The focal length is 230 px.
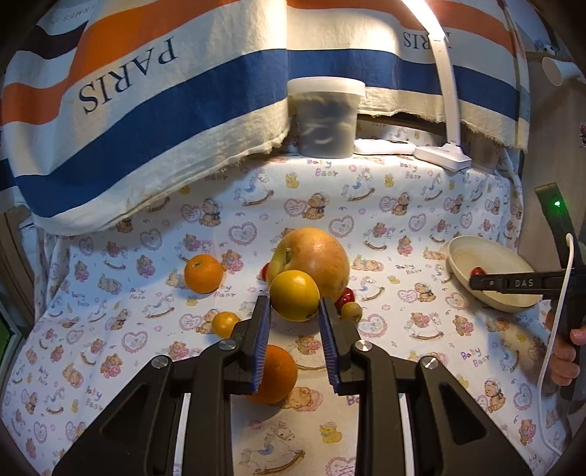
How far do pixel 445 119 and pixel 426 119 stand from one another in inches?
1.84

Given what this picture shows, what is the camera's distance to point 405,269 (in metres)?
0.302

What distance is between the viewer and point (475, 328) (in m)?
0.189

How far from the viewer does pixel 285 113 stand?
0.236 meters

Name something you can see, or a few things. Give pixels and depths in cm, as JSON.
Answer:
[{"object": "printed cloth", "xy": [385, 205], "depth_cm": 29.7}, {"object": "lamp", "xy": [444, 84], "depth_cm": 22.8}]

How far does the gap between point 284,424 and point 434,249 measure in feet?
1.154

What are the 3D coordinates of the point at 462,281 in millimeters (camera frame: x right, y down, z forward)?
(242, 52, 248)

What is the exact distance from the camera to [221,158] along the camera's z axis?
0.686 ft

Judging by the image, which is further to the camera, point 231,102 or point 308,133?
point 308,133

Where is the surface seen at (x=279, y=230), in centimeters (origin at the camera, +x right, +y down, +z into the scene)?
(-1.6, -1.8, 29.4)

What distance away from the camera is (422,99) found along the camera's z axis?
0.308 meters

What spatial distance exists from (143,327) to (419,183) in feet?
1.359

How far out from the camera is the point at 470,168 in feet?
0.989

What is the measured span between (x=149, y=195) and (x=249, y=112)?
0.133 metres

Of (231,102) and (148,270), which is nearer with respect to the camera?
(231,102)

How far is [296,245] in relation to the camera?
0.205m

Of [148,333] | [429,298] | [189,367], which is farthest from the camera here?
[429,298]

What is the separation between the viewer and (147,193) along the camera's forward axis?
19.7 centimetres
